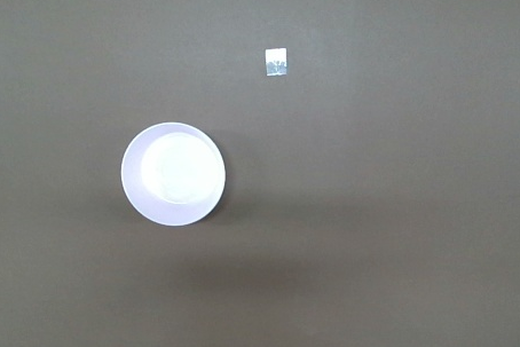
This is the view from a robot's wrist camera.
Find the true width of the pink bowl located at column 173, row 173.
A. 26.2 cm B. 12.7 cm C. 6.2 cm
Answer: B
How far into the scene is the pink bowl located at column 173, row 173, counting from the camera?
A. 54.8 cm B. 100.3 cm
Answer: A
